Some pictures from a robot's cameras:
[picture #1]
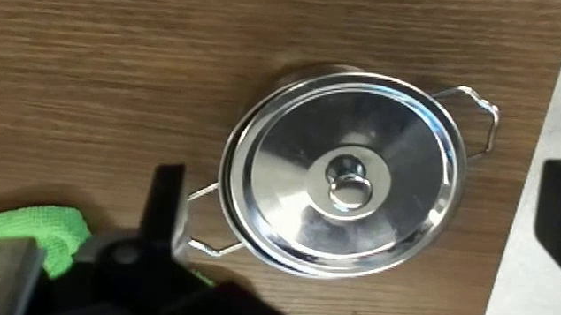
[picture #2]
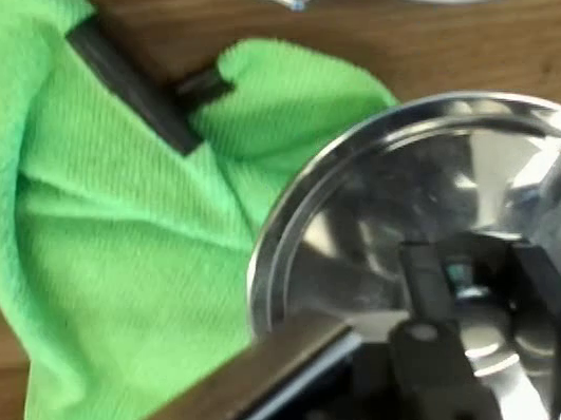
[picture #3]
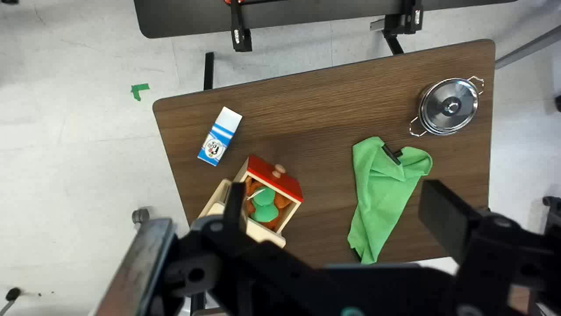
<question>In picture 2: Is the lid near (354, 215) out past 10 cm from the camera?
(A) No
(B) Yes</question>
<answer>(B) Yes</answer>
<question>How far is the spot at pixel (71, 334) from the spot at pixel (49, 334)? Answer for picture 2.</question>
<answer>1.0 cm</answer>
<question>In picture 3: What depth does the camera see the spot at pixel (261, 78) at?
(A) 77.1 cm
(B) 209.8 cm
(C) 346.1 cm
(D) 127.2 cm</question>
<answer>(D) 127.2 cm</answer>
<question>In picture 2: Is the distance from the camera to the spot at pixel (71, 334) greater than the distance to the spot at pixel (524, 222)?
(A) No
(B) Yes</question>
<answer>(B) Yes</answer>
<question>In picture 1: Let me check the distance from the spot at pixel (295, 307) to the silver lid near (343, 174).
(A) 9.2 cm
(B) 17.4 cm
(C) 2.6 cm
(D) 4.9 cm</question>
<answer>(A) 9.2 cm</answer>
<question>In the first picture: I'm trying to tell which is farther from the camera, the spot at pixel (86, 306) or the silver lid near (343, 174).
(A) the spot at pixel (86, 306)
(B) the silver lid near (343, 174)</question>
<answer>(B) the silver lid near (343, 174)</answer>
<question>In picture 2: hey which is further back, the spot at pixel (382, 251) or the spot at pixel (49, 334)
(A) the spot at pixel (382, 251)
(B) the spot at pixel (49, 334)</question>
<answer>(B) the spot at pixel (49, 334)</answer>
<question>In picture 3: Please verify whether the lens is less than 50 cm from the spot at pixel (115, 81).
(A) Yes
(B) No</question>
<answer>(B) No</answer>
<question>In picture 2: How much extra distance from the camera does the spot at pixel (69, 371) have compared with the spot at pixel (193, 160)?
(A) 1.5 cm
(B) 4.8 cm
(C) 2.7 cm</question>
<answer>(B) 4.8 cm</answer>
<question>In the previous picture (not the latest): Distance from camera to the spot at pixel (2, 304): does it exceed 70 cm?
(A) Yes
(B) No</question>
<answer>(B) No</answer>
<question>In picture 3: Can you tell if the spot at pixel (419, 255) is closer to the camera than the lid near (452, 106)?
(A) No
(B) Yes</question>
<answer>(A) No</answer>
